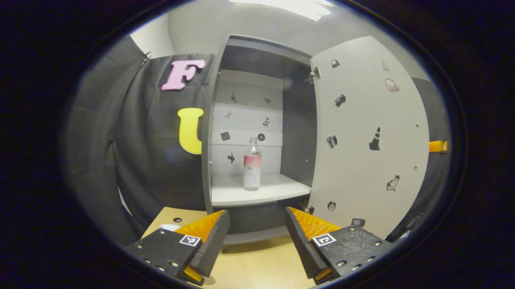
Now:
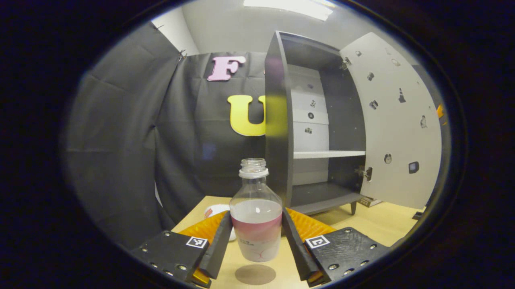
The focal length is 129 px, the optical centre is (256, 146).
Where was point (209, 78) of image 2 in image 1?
[163, 86]
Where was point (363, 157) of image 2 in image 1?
[307, 195]
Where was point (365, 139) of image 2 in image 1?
[313, 178]
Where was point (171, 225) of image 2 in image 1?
[142, 231]
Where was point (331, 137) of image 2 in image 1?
[282, 161]
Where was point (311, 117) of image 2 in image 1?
[261, 139]
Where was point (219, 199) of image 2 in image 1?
[177, 210]
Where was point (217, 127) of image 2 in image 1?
[167, 143]
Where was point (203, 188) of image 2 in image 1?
[160, 200]
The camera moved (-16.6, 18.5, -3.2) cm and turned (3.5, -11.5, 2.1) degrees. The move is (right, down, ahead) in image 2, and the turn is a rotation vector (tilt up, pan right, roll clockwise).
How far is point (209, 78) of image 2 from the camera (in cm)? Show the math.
Same point in image 1: (163, 86)
Lens distortion: too large to triangulate
Depth by eye ≈ 81.6 cm
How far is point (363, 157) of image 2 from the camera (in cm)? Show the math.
Same point in image 1: (307, 195)
Lens distortion: too large to triangulate
Depth by eye ≈ 41.6 cm
